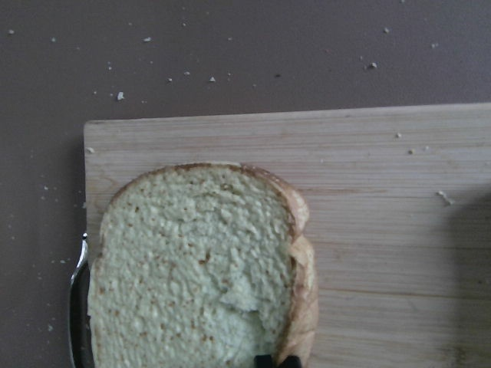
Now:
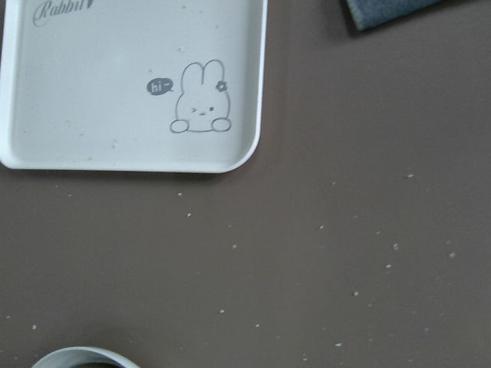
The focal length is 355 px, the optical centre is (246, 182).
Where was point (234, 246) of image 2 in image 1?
out of view
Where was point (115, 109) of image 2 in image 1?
out of view
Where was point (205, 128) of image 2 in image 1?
out of view
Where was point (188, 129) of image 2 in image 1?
out of view
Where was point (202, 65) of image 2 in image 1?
out of view
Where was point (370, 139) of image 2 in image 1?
out of view
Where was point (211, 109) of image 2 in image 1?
out of view
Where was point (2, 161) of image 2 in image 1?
out of view
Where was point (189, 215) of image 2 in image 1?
out of view
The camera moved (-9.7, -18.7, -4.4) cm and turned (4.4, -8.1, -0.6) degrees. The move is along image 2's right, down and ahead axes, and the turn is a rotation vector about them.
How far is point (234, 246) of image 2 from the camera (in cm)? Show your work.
Match in image 1: out of view, so can't triangulate
Estimated depth ≈ 29.8 cm
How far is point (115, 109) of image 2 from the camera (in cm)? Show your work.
Match in image 1: out of view, so can't triangulate
Estimated depth ≈ 34.8 cm
